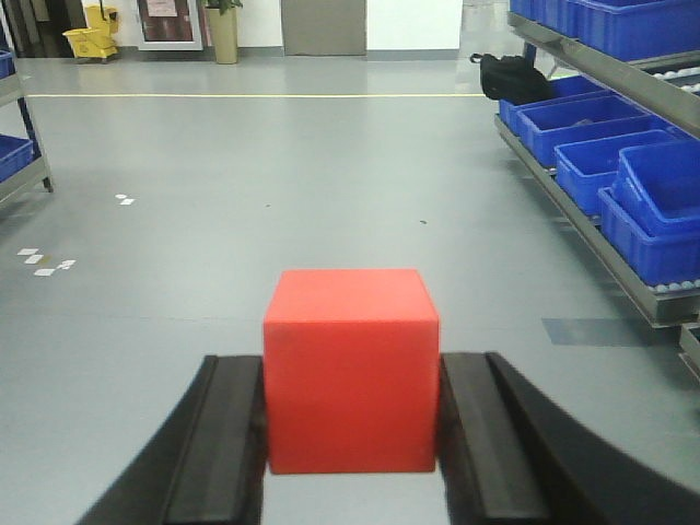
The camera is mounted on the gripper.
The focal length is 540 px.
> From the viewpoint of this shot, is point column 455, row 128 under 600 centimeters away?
Yes.
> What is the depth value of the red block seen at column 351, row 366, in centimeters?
10.8 centimeters.
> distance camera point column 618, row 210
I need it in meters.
1.624 meters.
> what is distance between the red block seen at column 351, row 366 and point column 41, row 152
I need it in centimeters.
289.4 centimeters.
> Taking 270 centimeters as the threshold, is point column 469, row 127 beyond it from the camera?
Yes.
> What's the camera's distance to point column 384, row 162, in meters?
2.964 meters.
